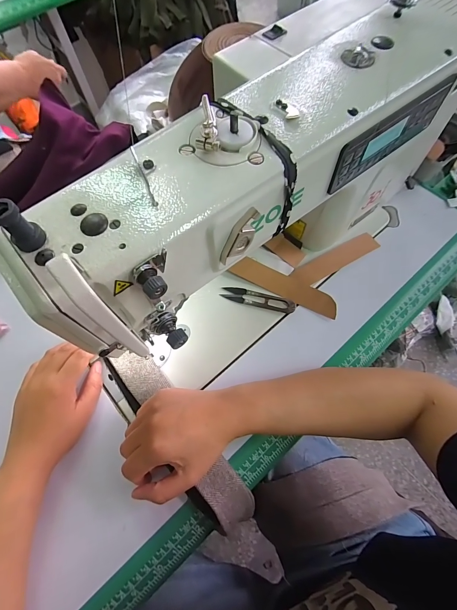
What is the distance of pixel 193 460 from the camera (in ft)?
0.95

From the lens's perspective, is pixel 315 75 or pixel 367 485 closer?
pixel 315 75

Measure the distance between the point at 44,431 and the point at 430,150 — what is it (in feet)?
1.96

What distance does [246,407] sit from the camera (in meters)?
0.31

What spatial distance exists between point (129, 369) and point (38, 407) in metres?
0.10

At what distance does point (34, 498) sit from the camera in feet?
0.98

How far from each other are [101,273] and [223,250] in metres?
0.10

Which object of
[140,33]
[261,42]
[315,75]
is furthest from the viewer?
[140,33]

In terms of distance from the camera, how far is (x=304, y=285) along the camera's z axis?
1.364 ft

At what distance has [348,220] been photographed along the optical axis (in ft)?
1.32

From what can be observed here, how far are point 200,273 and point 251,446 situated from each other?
21.1 cm

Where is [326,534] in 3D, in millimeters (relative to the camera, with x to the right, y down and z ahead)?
(139, 324, 424)

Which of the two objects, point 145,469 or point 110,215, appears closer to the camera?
point 110,215

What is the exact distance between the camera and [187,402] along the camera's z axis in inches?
11.98

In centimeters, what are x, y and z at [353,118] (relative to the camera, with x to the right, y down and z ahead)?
(9.8, -14.6, 23.6)

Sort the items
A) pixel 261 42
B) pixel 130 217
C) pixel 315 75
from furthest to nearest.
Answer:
pixel 261 42
pixel 315 75
pixel 130 217

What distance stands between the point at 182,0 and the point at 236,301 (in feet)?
4.37

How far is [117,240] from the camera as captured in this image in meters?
0.19

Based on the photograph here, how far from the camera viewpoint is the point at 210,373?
1.255 ft

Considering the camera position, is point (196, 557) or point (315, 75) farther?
point (196, 557)

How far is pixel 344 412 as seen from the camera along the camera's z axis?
0.31m

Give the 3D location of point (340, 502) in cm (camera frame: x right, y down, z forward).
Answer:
(16.2, 28.6, 43.5)

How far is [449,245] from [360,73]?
0.31m
